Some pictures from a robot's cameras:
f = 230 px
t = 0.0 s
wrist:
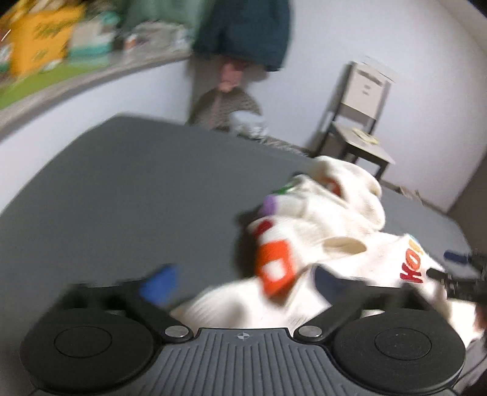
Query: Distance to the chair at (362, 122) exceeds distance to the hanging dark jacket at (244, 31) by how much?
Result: 595 millimetres.
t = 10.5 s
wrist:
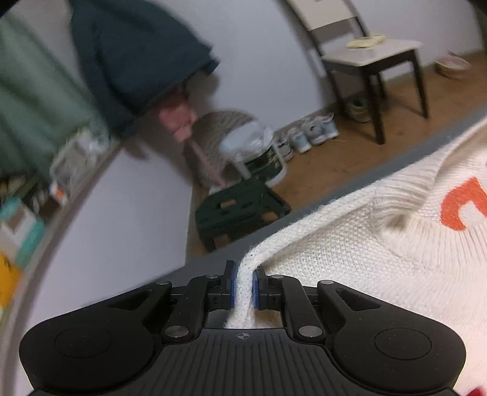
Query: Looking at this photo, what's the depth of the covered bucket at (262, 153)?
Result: 961 millimetres.
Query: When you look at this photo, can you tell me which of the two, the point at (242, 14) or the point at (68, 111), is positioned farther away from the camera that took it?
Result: The point at (242, 14).
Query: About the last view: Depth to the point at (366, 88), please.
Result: 721 millimetres.
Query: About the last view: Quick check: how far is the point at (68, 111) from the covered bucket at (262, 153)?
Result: 835 millimetres.
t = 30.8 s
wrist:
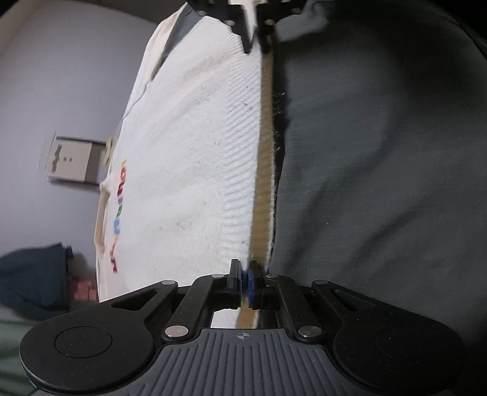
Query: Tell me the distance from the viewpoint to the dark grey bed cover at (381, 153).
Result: 103 millimetres.
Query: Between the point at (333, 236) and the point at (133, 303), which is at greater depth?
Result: The point at (333, 236).
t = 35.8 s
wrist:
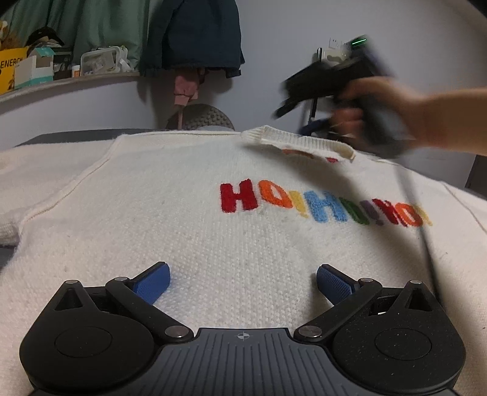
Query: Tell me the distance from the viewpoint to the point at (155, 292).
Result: 112 millimetres.
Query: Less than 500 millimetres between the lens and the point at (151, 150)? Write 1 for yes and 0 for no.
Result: 1
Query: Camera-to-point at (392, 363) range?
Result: 41 millimetres.
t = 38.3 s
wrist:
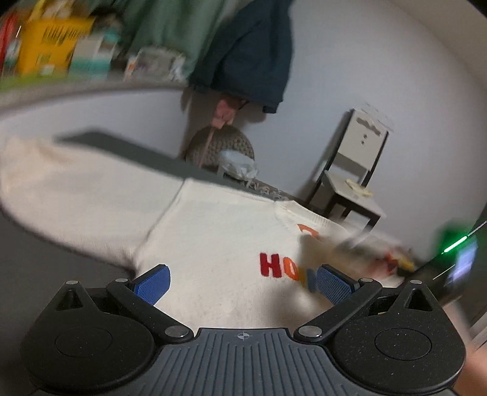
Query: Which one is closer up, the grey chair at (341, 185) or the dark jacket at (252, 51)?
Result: The dark jacket.
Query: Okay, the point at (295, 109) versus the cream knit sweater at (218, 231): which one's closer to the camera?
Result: The cream knit sweater at (218, 231).
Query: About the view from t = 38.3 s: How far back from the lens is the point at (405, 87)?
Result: 1248 millimetres.
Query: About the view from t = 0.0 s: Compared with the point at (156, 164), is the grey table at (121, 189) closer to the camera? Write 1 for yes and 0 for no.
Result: 1
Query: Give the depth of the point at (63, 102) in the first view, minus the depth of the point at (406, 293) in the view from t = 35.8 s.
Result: 263 millimetres.
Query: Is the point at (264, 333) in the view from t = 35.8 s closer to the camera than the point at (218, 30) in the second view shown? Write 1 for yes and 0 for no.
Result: 1
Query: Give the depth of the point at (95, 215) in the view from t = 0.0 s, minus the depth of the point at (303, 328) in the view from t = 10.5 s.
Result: 224 millimetres.
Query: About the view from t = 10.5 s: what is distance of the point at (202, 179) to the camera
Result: 1351 millimetres.
